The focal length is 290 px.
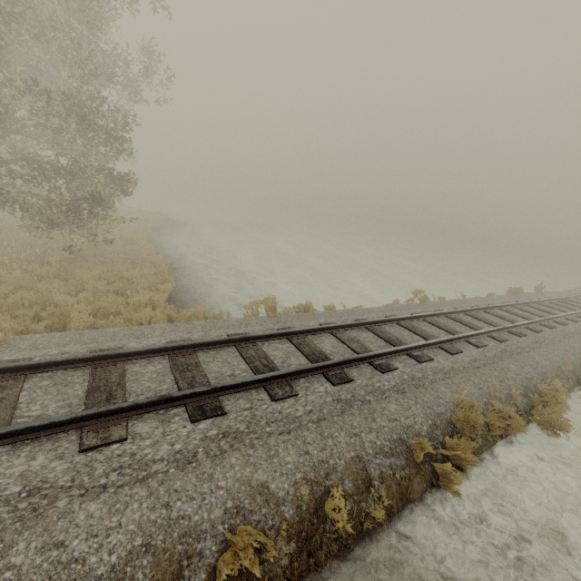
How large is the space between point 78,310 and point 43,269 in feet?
11.7

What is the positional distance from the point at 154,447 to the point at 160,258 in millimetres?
10943

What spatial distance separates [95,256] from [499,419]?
15604 millimetres

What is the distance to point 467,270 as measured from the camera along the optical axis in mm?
30375

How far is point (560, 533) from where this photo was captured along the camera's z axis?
4715mm

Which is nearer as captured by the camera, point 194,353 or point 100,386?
point 100,386

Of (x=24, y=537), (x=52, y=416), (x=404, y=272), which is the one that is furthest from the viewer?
(x=404, y=272)

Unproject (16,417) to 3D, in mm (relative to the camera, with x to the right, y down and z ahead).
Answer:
(-3857, 1785, 4094)

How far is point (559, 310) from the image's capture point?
48.3ft

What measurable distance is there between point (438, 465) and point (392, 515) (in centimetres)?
124

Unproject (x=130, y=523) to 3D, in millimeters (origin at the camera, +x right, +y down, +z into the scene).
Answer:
(-1774, 2578, 3217)

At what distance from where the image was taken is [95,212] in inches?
447

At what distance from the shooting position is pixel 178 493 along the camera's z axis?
11.8 feet

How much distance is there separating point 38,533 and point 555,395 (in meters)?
10.4

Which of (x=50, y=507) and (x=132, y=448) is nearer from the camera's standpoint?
(x=50, y=507)

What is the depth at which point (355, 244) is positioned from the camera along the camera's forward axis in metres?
34.3

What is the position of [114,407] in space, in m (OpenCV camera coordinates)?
(-2.56, 1.70, 4.23)

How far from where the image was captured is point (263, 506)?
3682 millimetres

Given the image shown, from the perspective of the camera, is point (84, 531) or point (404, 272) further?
point (404, 272)

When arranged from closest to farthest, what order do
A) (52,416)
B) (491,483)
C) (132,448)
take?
(132,448) → (52,416) → (491,483)

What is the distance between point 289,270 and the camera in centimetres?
1805
